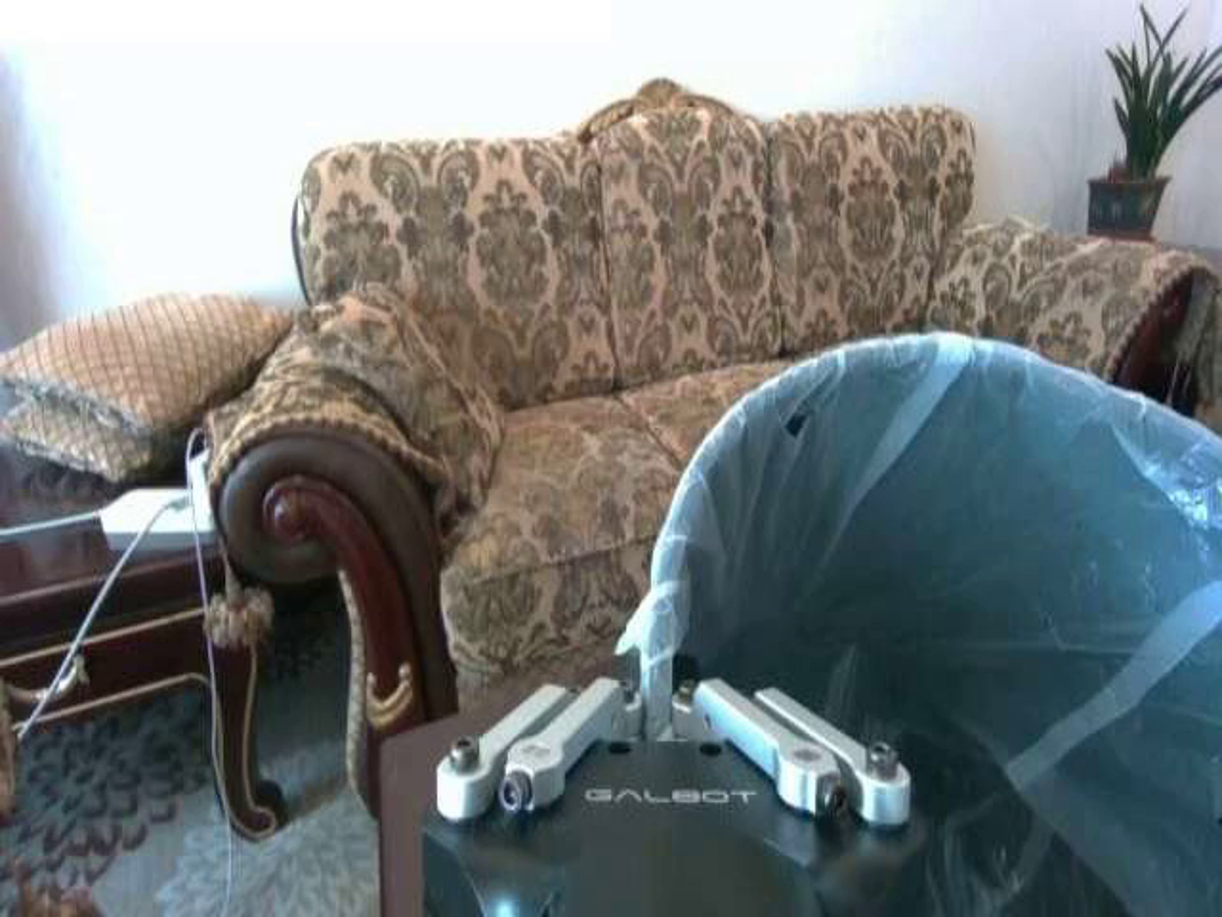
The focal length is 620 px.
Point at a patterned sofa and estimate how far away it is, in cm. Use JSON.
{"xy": [631, 306], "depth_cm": 175.0}
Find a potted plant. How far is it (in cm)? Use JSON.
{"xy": [1156, 115], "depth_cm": 235.1}
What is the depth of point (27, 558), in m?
1.05
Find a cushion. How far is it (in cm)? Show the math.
Position in the image: (134, 363)
Opposite edges: (125, 306), (169, 459)
Size in pixels = sqrt((169 - 125)^2 + (459 - 306)^2) = 159 px
Real size ≈ 34.1 cm
Depth = focal length * real size / size in pixels = 620 * 34.1 / 159 = 133.0 cm
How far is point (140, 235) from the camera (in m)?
1.61
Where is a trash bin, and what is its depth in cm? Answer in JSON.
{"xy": [955, 631], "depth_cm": 26.7}
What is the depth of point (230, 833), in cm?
126.3
